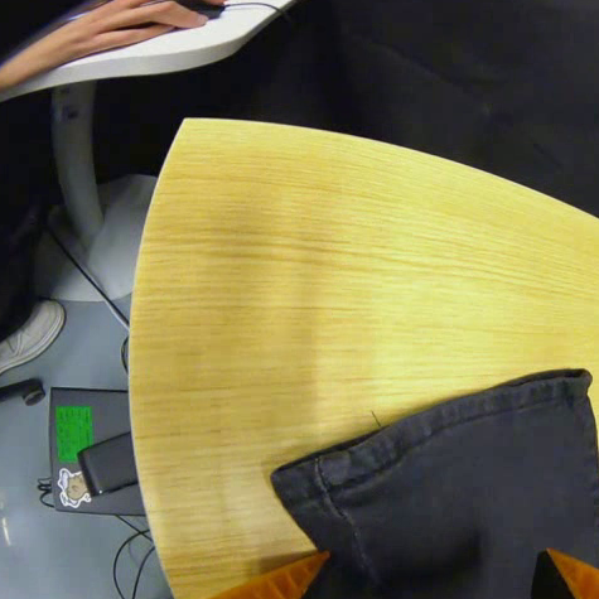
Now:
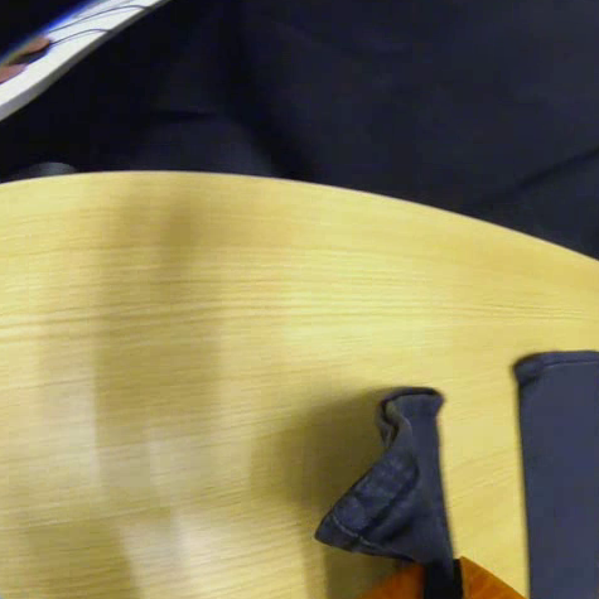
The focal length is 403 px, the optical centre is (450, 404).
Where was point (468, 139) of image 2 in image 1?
[570, 165]
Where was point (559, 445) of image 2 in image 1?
out of view
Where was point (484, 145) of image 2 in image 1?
[585, 171]
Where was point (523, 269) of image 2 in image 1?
out of view
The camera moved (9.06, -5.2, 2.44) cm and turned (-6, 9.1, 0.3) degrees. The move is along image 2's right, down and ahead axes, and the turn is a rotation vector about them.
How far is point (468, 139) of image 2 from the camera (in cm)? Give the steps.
In image 1: (570, 165)
Lens distortion: too large to triangulate
Depth by eye ≈ 52.2 cm
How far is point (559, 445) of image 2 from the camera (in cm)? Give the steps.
In image 1: out of view, so can't triangulate
Depth by eye ≈ 39.8 cm
